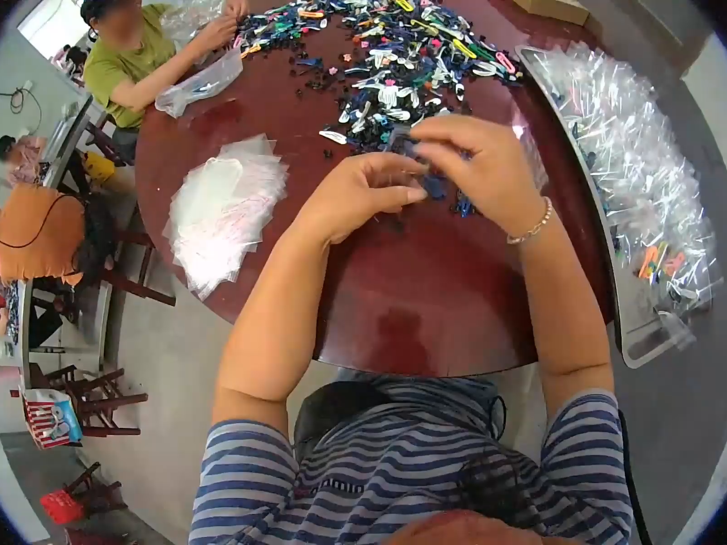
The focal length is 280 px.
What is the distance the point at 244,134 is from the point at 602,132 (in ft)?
2.05

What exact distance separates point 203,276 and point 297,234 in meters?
0.19

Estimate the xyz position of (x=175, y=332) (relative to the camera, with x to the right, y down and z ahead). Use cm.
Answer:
(-92.1, 29.3, 112.2)

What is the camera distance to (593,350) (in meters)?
0.22

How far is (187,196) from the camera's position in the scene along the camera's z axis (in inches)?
14.49

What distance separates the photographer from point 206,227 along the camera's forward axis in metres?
0.35

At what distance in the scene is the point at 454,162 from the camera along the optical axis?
0.21 m

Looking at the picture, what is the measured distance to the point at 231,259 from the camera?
0.35m

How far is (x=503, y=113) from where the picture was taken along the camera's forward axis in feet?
1.38

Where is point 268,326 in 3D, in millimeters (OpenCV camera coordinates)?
(-97, 55, 270)

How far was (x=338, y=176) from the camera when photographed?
26.2 centimetres

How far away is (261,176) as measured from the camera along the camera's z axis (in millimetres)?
370

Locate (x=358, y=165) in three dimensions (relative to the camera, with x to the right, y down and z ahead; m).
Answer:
(-0.005, -0.106, 0.263)

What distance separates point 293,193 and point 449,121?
0.23m

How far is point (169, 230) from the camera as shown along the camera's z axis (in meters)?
0.37
